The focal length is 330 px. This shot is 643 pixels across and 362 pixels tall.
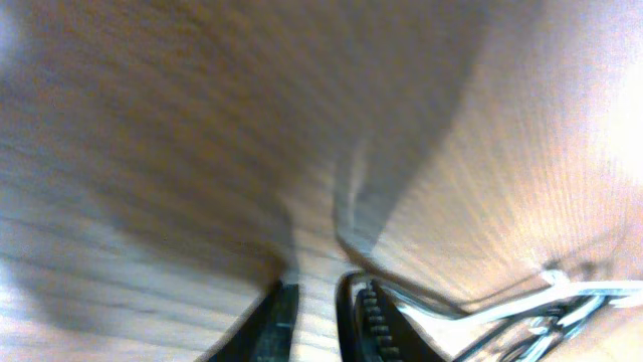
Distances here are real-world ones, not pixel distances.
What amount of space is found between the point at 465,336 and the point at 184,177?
0.702 ft

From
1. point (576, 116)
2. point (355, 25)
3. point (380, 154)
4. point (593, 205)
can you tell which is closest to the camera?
point (355, 25)

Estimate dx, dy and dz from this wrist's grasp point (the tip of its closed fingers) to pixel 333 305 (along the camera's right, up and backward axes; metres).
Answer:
(0.004, -0.010, -0.019)

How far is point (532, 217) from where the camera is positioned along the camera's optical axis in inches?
5.73

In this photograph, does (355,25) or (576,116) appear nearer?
(355,25)

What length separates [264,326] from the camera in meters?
0.07

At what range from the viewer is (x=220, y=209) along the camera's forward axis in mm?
69

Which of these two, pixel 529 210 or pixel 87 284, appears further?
pixel 529 210

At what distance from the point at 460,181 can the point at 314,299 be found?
60 mm

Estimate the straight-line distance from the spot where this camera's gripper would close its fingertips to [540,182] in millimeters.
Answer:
98

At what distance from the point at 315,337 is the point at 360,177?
0.246ft

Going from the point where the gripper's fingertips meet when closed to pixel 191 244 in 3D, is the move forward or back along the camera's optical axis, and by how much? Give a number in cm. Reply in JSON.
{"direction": "back", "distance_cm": 2.4}

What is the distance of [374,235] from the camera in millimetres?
99

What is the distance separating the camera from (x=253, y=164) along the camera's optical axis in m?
0.07

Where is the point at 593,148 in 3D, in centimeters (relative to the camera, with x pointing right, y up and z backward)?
(10.8, 1.3, -12.9)

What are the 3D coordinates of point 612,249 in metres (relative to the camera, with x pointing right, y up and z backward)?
(0.226, -0.054, -0.253)

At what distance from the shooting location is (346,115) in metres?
0.07

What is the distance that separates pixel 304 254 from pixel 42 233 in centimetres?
5.7

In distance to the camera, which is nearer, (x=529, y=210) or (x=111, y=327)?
(x=111, y=327)

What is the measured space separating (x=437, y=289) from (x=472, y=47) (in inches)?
4.26

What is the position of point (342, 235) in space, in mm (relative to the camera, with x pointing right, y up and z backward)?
(5, -15, -93)

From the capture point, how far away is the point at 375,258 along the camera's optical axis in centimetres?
10.8

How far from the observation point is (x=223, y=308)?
3.53 inches

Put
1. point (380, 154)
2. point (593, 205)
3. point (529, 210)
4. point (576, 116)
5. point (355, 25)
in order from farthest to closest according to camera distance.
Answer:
point (593, 205)
point (529, 210)
point (576, 116)
point (380, 154)
point (355, 25)

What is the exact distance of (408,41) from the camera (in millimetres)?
64

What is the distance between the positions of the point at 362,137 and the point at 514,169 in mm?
69

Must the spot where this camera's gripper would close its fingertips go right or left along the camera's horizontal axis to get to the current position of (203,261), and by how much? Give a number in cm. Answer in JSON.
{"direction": "left", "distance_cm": 2.7}
